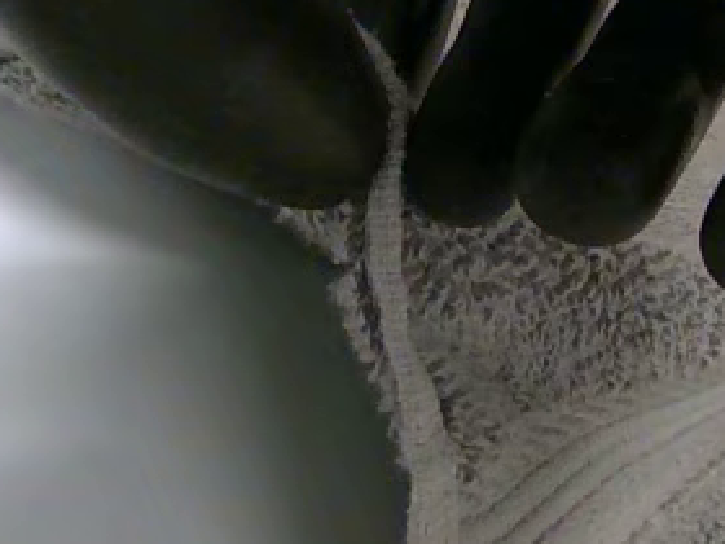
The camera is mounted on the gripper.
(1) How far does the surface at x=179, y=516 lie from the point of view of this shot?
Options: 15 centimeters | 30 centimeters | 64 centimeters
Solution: 15 centimeters
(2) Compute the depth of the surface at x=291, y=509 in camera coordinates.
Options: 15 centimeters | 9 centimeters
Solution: 15 centimeters
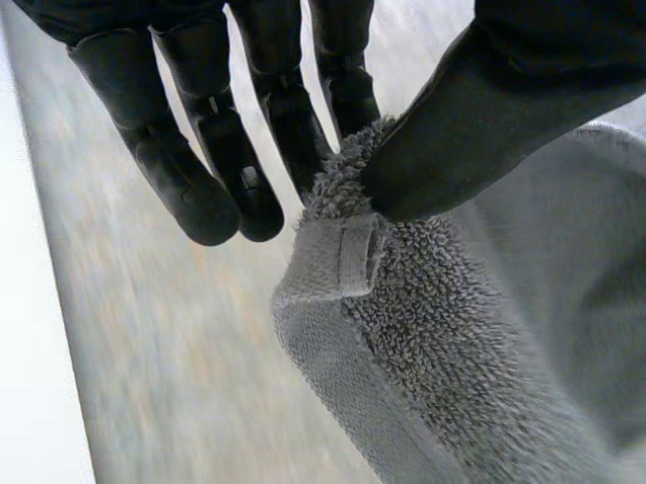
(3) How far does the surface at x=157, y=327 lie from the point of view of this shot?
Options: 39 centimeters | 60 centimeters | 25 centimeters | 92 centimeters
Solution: 60 centimeters
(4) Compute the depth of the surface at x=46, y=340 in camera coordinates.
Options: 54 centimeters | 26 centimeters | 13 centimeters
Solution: 54 centimeters
